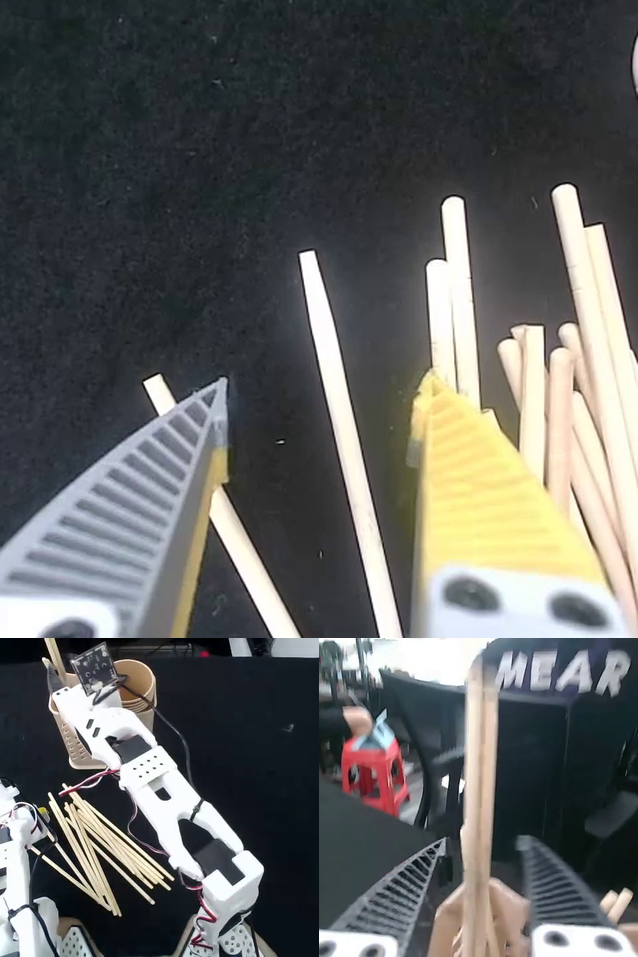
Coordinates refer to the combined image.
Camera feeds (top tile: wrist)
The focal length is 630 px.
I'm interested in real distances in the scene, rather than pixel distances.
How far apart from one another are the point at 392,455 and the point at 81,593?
0.10m

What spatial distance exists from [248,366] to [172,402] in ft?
0.07

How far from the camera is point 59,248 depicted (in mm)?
150

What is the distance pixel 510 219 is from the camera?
16.4 centimetres

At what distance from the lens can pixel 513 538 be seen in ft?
0.29

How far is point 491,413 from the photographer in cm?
15.6

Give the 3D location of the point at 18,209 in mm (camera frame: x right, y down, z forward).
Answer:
(-72, -26, 148)

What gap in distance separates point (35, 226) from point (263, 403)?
70 mm

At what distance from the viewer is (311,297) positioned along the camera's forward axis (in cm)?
15.8

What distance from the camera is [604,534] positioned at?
0.15 meters

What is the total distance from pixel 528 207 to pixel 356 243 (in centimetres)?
4.6

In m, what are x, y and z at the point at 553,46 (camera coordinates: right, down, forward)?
(0.061, -0.071, 0.165)

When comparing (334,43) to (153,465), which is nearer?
(153,465)

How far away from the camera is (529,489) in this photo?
99mm

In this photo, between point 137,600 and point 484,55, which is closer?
point 137,600

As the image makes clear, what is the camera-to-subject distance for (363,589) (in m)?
0.16

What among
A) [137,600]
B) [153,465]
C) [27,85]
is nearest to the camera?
[137,600]

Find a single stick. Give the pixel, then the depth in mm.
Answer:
(346, 441), 159 mm
